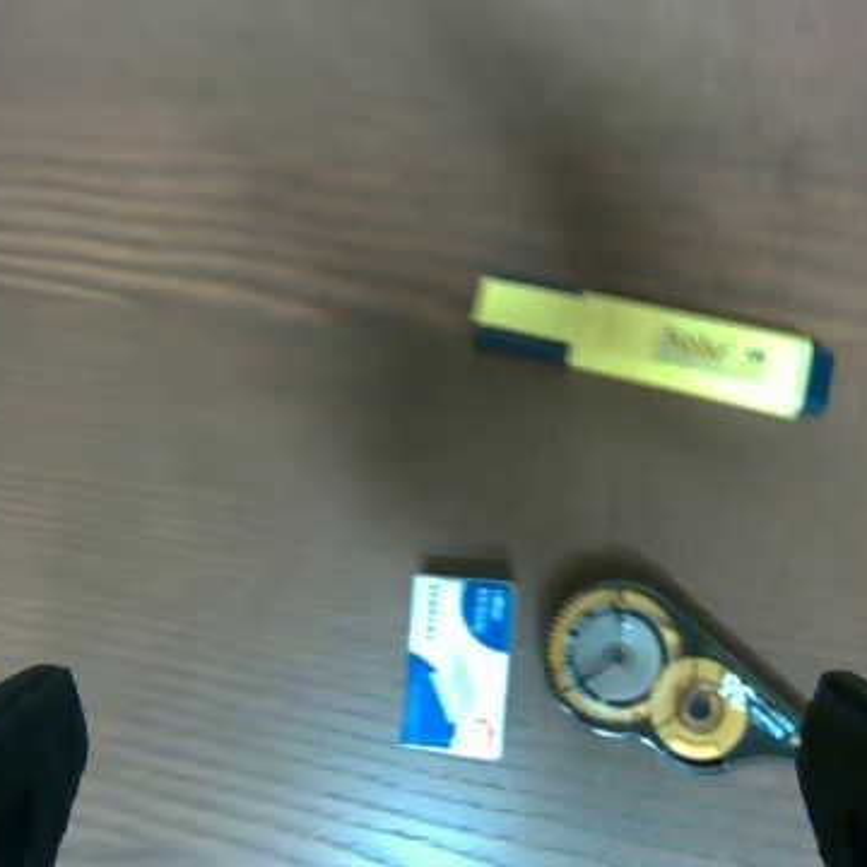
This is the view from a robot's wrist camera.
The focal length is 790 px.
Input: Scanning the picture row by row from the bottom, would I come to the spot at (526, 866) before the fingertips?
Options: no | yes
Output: yes
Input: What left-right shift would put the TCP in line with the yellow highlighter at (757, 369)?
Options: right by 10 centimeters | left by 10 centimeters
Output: right by 10 centimeters
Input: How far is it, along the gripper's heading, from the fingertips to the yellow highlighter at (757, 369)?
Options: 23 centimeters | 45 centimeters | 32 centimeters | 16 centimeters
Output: 16 centimeters
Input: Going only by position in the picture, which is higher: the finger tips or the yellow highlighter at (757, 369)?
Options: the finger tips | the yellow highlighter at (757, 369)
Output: the yellow highlighter at (757, 369)
